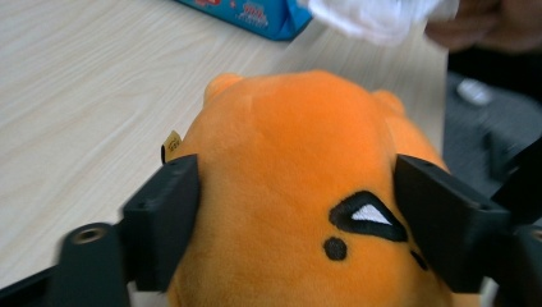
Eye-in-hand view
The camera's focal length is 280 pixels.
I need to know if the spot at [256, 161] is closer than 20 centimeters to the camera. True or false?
true
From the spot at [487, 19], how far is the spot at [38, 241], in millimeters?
313 millimeters
